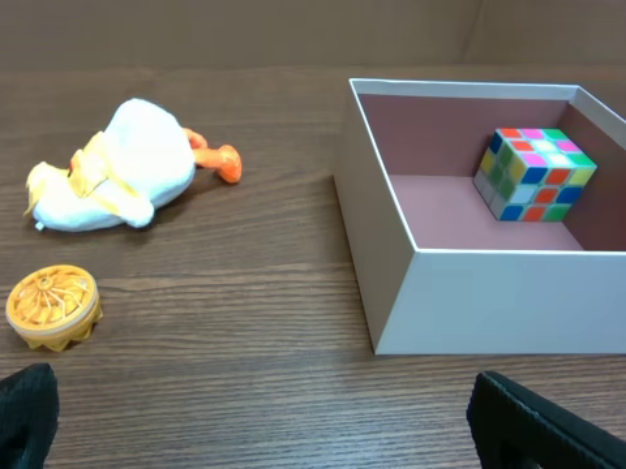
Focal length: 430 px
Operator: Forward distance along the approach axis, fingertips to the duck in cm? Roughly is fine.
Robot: Still 22 cm.
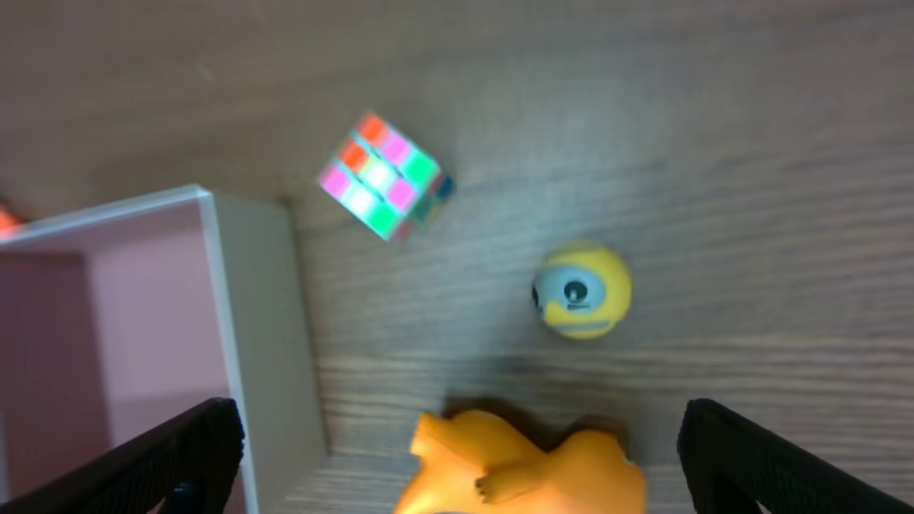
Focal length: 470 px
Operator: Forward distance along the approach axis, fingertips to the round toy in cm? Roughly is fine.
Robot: Still 15 cm.
